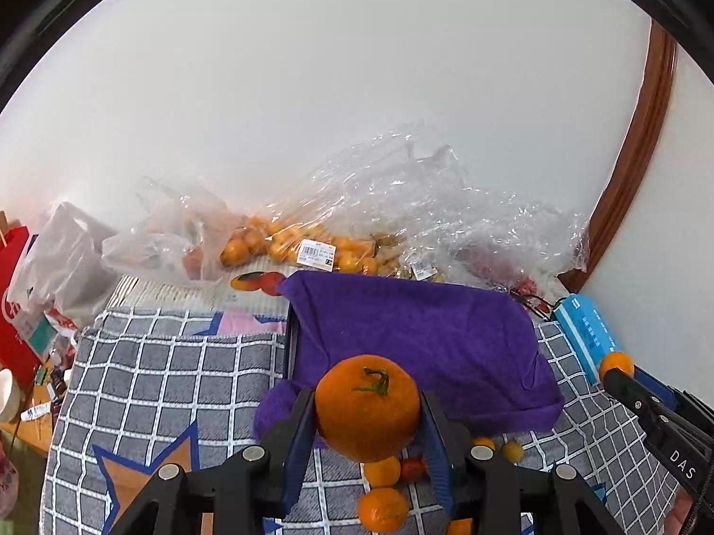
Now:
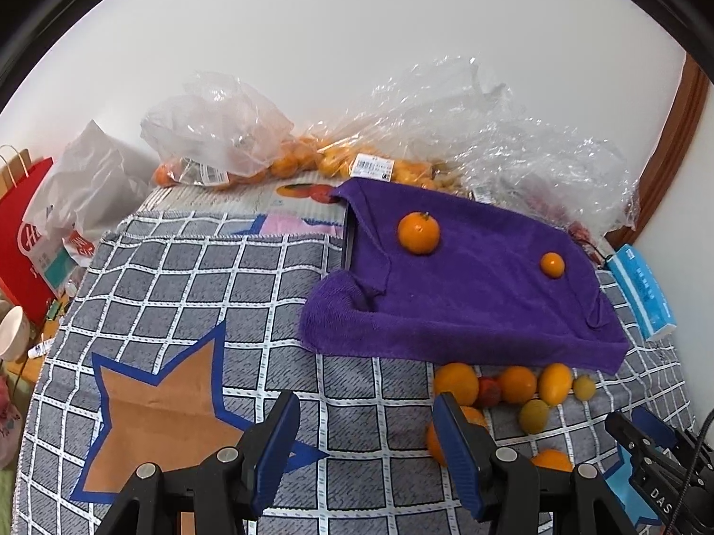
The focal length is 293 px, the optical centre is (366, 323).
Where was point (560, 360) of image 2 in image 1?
[490, 429]
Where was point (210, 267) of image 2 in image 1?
[178, 369]
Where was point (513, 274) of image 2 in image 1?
[447, 350]
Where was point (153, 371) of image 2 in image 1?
[146, 464]
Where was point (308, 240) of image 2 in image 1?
[258, 341]
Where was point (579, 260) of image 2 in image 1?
[518, 323]
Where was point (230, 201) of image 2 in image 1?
[190, 296]
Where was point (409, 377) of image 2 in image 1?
[344, 462]
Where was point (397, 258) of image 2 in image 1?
[336, 353]
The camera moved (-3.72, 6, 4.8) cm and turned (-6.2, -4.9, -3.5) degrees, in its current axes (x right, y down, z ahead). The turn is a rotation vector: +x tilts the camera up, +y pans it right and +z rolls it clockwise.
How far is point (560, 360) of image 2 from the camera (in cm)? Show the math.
Same point in image 1: (490, 429)
Lens distortion: too large to triangulate
Depth by eye ≈ 23.1 cm
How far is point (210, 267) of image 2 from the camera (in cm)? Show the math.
Same point in image 1: (178, 369)
Lens distortion: too large to triangulate
Depth by eye ≈ 24.1 cm
